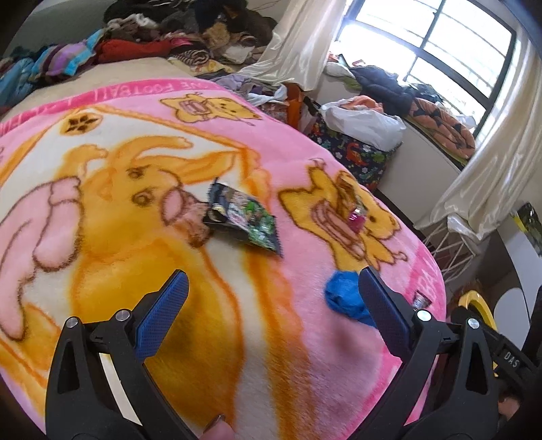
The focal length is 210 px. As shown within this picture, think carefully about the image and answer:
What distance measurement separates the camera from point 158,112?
1.052 feet

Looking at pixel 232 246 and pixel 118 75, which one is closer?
pixel 232 246

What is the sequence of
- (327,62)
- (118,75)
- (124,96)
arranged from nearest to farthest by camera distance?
1. (124,96)
2. (118,75)
3. (327,62)

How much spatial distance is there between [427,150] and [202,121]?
138.8cm

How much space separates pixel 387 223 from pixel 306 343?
26.0cm

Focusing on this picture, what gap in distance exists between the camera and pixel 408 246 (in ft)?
0.969

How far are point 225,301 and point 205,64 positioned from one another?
60.27 inches

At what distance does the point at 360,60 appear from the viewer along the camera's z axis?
1.492 m

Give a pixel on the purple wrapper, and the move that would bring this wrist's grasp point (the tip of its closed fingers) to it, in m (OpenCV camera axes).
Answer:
(355, 215), offset (0.112, -0.035, 0.129)

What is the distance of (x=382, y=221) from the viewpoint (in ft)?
1.027

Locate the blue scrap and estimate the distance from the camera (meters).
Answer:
[342, 296], 0.164 meters

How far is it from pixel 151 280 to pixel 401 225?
0.384m

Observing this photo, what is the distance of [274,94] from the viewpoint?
3.842 ft

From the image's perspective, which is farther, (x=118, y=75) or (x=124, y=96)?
(x=118, y=75)

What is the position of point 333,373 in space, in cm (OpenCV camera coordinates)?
(4.9, 12.4, 12.3)

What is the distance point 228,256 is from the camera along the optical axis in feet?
0.533

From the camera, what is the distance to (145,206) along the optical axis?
0.167 metres

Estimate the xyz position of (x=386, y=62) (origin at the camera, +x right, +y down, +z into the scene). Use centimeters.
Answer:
(119.8, -158.2, 147.1)

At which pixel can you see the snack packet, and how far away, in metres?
[242, 218], 0.175 metres

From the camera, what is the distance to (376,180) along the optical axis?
111.9 cm
